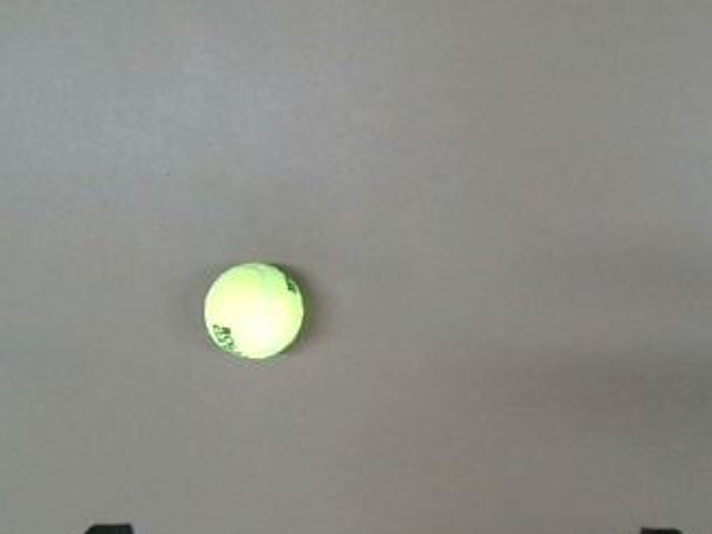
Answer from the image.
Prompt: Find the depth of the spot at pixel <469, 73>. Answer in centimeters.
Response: I'd say 61.6 centimeters.

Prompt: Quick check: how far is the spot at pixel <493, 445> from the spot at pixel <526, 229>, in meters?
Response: About 0.167 meters, straight-line.

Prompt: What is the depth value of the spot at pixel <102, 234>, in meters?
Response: About 0.655 meters.

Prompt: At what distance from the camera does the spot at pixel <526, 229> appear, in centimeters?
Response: About 62.5 centimeters from the camera.

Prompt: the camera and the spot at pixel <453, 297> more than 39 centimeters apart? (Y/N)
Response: Y

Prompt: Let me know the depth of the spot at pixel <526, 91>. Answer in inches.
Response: It's 24.2 inches away.

